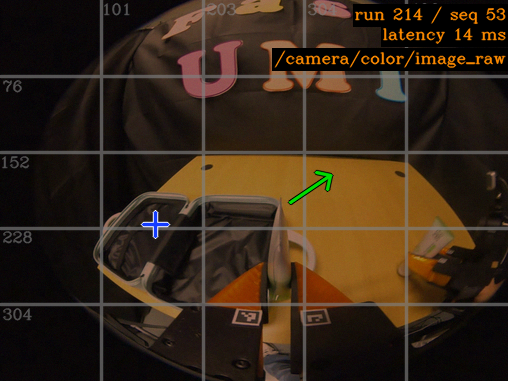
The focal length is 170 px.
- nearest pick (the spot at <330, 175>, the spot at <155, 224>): spot at <155, 224>
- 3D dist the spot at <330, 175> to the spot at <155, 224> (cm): 60
